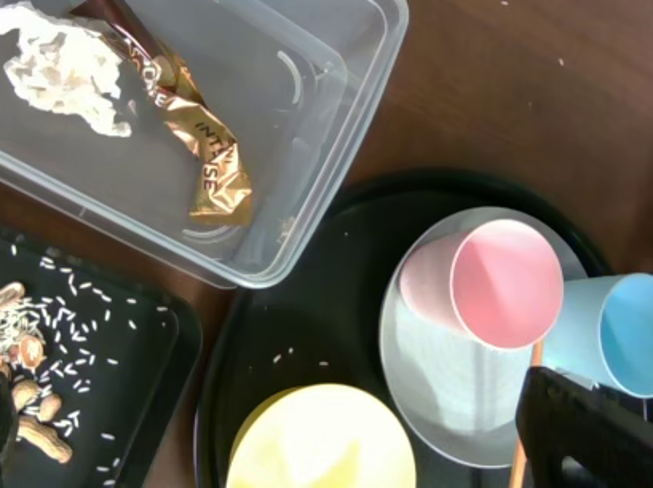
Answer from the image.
**The yellow bowl at (321, 444) stays put; if you carried the pink cup there, would you move it right or left across the image?**
left

**With the pink cup as the goal, is the required motion of the black tray at (130, 404) to the left or to the right in the image?**
right

**Image-space vertical direction needed to move the pink cup onto the yellow bowl at (321, 444): up or down?**
down

**relative to the pink cup, is the black tray at (130, 404) down or up in the photo**
down

